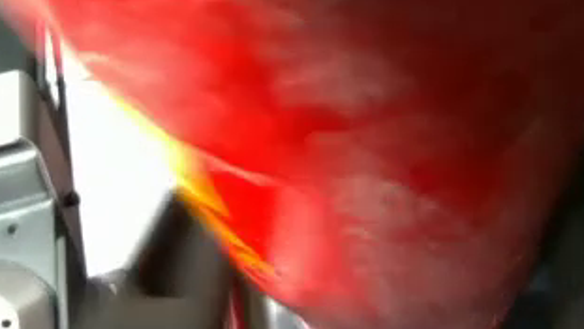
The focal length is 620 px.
1. distance point (66, 322) and point (51, 151)
Report lengths in centimetres.
10.4 cm.
2. Measure the straight-line distance from point (47, 203) to point (87, 262). Report lengths in centimetres.
4.2 cm.
3. Depth reading at point (47, 203) (centimetres)?
38.4 cm.
4. Camera-to-point (51, 151) range (centimetres)?
39.1 cm.
5. What's the range from the camera to point (87, 262) (centimetres)?
39.2 cm.
6. What depth does the camera see point (66, 322) at (centimetres)?
34.9 cm.
